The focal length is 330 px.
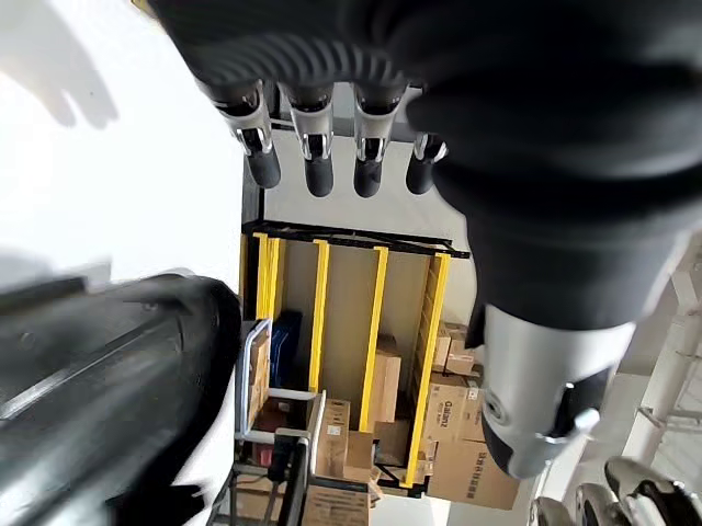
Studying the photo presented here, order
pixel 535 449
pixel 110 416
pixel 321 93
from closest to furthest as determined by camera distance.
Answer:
pixel 535 449 < pixel 321 93 < pixel 110 416

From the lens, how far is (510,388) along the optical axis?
7.4 cm

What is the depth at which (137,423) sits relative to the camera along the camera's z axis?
7.47 inches

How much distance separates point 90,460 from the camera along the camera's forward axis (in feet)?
0.52

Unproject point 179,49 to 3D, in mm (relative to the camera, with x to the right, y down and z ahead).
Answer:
(-42, -51, 76)

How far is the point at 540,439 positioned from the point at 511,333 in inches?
1.29

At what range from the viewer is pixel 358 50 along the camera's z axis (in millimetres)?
64

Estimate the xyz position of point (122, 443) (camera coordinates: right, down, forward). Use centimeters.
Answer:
(-13.3, 9.6, 18.1)

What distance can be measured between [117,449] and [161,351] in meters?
0.06

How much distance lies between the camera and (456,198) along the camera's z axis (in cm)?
6.3

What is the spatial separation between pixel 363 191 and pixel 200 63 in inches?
4.79

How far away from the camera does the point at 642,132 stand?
0.04m

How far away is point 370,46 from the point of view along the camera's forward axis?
6.0cm

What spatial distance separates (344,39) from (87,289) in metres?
0.16

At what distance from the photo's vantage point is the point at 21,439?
0.406 feet

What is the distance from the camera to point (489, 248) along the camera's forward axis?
6.2 cm

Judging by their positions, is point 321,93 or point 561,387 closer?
point 561,387

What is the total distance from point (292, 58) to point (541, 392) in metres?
0.09

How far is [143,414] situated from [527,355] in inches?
8.58

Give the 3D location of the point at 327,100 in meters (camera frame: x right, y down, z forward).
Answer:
(-0.014, -0.067, 0.130)

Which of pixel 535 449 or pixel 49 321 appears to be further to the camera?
pixel 49 321

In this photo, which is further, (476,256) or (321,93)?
(321,93)

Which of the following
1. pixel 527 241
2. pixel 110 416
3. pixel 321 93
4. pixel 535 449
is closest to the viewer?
pixel 527 241
